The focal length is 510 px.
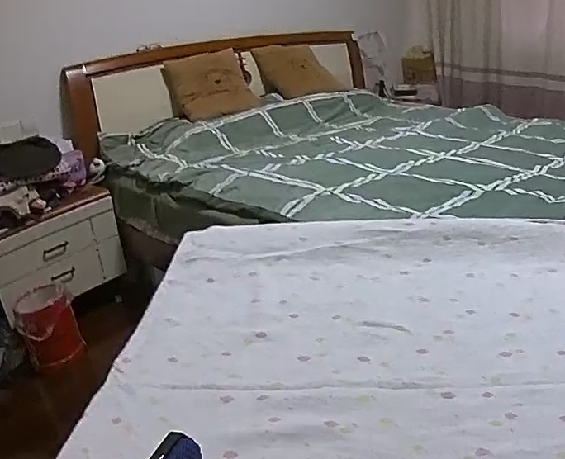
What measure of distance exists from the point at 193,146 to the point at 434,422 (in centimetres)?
186.2

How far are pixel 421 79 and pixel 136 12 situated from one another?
7.019 feet

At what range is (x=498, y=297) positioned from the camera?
1.508ft

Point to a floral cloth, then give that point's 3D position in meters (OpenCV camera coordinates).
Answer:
[406,417], at (0.084, 0.130, 0.327)

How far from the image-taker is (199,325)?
1.565ft

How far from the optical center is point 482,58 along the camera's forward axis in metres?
3.141

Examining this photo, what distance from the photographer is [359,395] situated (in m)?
0.355

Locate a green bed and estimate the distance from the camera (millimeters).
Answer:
[406, 153], 1768 millimeters

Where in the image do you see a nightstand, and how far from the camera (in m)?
[54,251], 1.860 m

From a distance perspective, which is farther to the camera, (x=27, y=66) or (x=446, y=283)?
(x=27, y=66)

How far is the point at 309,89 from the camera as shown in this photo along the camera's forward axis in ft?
8.990

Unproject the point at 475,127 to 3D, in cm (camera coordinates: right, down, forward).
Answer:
(83.1, -47.1, 210.9)

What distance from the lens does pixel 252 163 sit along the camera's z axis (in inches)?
69.49

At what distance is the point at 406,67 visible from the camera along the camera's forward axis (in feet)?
11.814

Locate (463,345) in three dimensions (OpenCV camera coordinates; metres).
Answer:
(0.150, 0.096, 0.396)

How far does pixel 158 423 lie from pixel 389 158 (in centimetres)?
147.5

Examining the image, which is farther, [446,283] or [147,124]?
[147,124]

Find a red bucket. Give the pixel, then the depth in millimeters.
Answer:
(50, 327), 1678 millimeters

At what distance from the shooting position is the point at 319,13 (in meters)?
3.021

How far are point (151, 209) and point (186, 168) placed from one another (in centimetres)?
19.1
